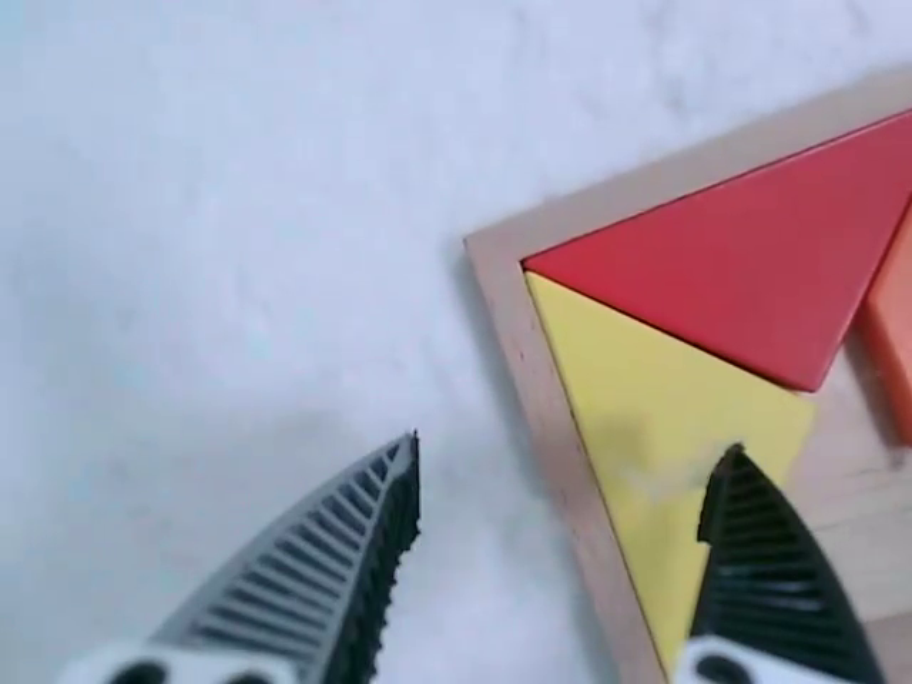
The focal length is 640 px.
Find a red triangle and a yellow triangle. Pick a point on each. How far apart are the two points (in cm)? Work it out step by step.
Red triangle: at (727, 272), depth ≈ 13.5 cm
Yellow triangle: at (670, 413), depth ≈ 13.7 cm
Difference across the image ≈ 3.2 cm
Depth difference = 13.7 − 13.5 = 0.2 cm
Total distance = √(difference across the image² + depth difference²) = √(3.2² + 0.2²) = 3.2 cm
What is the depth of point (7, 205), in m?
0.166
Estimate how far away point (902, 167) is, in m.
0.132
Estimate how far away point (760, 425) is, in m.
0.134
